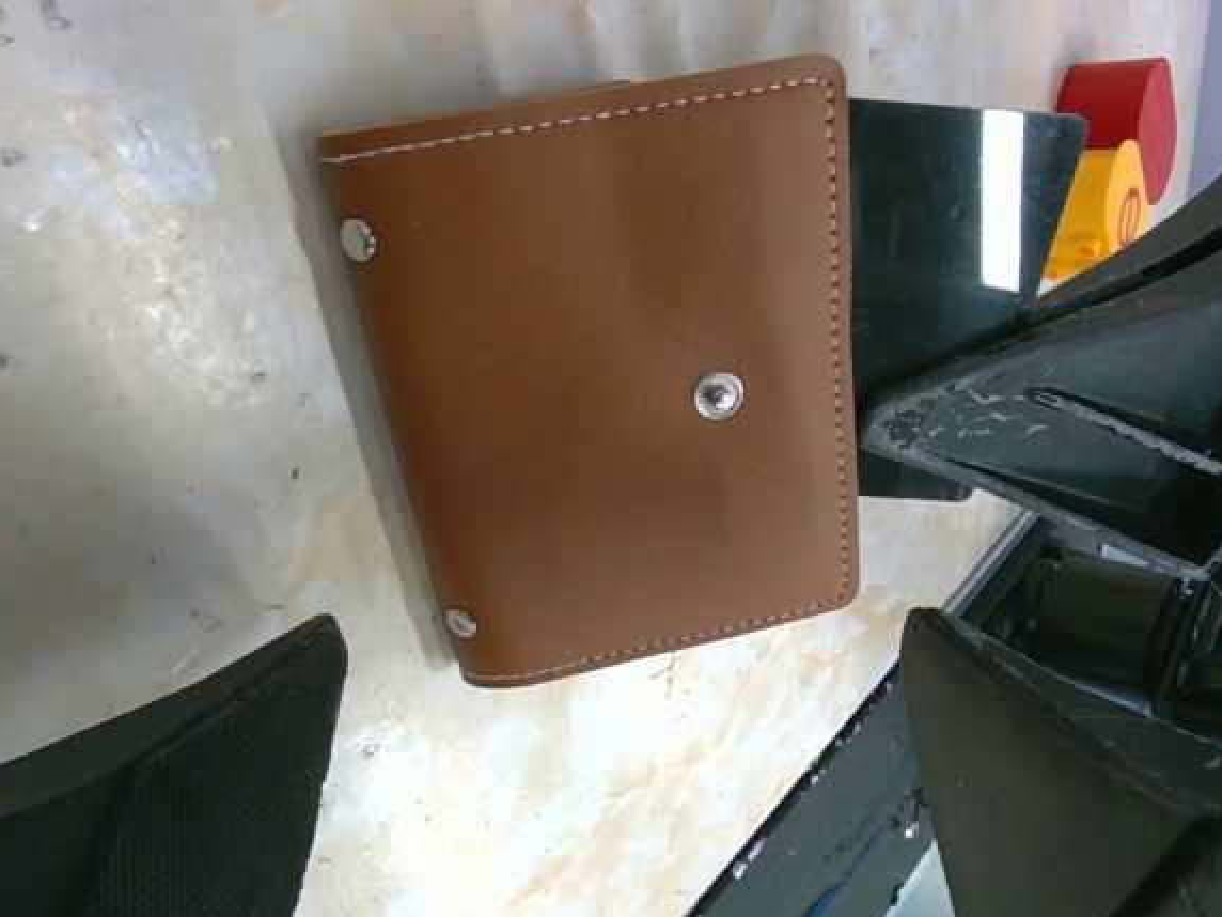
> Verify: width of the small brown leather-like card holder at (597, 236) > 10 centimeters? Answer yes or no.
no
